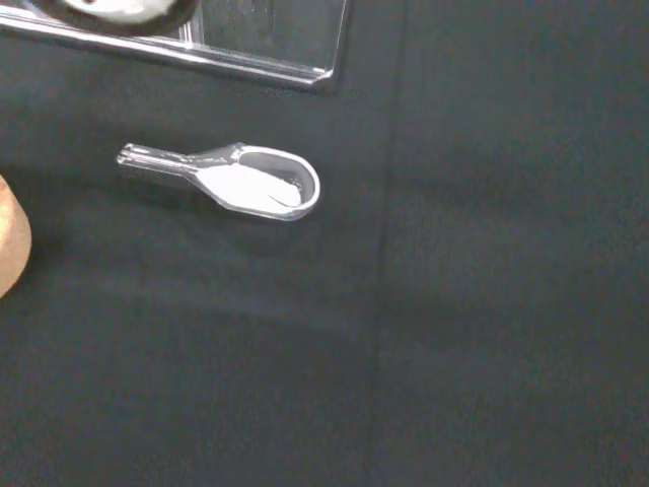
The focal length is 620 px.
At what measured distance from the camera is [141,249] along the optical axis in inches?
12.29

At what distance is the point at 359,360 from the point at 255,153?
0.12 meters

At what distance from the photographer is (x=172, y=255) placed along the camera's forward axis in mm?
313

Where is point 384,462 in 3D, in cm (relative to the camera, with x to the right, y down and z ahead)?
(2.6, 9.9, 28.2)

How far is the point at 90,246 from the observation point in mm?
309

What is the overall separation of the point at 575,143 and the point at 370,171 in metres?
0.13

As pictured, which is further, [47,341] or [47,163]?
[47,163]

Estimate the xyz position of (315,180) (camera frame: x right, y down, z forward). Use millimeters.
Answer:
(-6, -34, 324)

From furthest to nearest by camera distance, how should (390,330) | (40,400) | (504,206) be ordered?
(504,206) > (390,330) > (40,400)

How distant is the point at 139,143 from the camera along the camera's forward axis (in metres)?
0.34

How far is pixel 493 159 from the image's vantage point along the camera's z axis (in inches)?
14.60

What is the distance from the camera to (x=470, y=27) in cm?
42.0

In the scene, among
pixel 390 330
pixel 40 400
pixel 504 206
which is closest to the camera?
pixel 40 400

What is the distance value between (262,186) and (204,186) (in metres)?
0.03

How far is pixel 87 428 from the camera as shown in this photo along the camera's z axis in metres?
0.27

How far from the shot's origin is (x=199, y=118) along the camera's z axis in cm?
35.4

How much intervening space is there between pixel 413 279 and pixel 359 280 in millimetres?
29

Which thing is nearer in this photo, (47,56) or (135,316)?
(135,316)

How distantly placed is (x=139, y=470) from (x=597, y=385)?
22.3 centimetres

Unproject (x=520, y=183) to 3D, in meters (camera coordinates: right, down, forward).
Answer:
(0.113, -0.036, 0.365)

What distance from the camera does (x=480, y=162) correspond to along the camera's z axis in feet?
1.21

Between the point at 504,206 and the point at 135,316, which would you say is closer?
the point at 135,316

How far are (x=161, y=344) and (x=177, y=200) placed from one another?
7.9 centimetres
